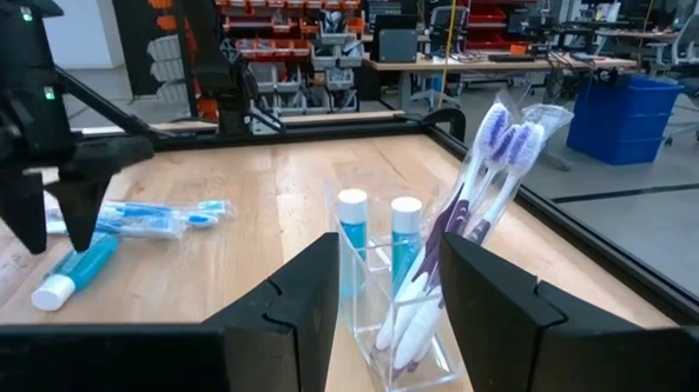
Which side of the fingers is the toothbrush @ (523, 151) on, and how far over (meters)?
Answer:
0.08 meters to the right
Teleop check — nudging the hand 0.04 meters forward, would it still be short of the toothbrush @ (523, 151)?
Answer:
yes
